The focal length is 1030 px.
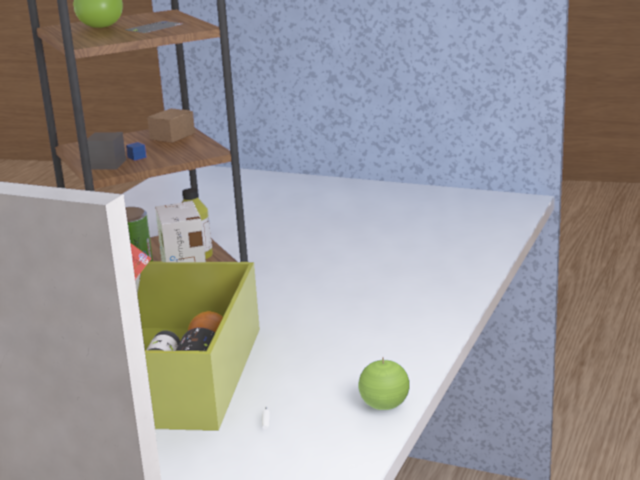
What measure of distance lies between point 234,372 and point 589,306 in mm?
2045

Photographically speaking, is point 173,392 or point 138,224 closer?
point 173,392

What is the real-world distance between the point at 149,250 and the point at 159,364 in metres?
0.533

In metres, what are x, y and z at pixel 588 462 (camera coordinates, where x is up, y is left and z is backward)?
(-0.543, -0.656, -2.524)

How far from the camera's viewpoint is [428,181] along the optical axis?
2.285 m

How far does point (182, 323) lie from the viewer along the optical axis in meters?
1.695

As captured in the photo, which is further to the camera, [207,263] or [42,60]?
[42,60]

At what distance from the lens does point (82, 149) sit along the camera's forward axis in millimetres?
1675

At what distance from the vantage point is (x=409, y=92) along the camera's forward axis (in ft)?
7.297

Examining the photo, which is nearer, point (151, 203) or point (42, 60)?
point (42, 60)

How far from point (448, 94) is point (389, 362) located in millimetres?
915

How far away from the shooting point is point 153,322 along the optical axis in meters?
1.701

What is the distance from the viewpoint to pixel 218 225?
2129mm

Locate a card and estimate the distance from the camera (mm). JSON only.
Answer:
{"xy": [154, 26], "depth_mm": 1770}

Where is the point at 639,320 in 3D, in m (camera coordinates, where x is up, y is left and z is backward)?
(-0.249, -0.987, -3.193)

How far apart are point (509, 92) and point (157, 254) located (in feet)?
2.605

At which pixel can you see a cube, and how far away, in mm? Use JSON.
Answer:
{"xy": [136, 151], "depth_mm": 1795}

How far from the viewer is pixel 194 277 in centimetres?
165.9

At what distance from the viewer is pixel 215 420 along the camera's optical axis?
1.407 metres
